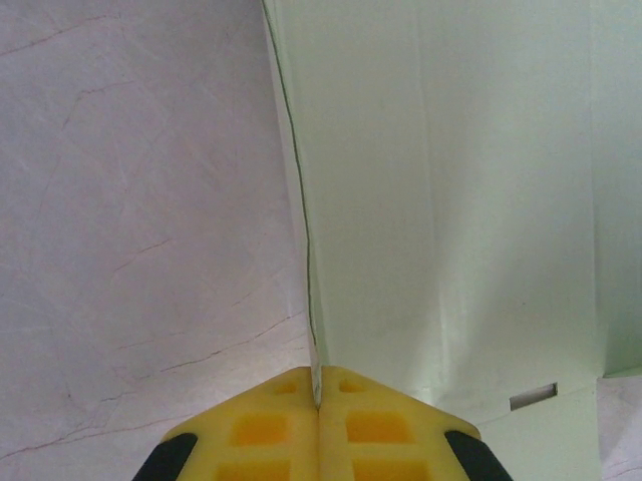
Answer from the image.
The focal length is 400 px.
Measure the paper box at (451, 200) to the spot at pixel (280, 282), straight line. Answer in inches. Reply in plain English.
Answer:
The 3D distance between the paper box at (451, 200) and the spot at pixel (280, 282) comes to 2 in.
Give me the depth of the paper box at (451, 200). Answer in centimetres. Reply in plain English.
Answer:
Measured from the camera, the paper box at (451, 200) is 12 cm away.
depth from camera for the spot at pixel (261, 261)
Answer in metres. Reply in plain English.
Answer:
Measured from the camera, the spot at pixel (261, 261) is 0.11 m away.
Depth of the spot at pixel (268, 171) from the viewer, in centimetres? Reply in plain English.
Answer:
The range from the camera to the spot at pixel (268, 171) is 11 cm.
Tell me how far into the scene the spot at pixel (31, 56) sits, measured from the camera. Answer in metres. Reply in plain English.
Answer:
The spot at pixel (31, 56) sits 0.09 m from the camera.
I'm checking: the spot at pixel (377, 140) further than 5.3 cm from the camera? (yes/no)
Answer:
Yes.
